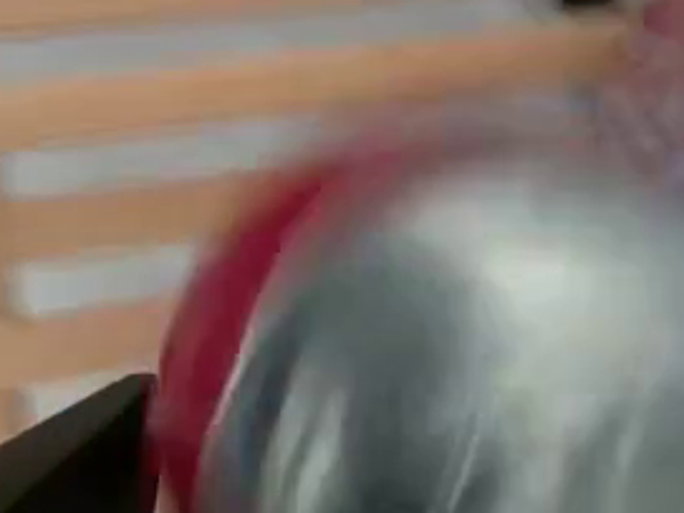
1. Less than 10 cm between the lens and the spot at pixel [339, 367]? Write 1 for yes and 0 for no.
1
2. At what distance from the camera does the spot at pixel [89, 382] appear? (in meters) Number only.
0.182
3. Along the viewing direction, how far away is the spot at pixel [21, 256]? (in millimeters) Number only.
184
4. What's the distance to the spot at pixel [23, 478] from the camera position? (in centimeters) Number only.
7.5
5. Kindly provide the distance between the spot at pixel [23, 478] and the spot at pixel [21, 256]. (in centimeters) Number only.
11.9
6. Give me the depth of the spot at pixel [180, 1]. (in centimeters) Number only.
19.6
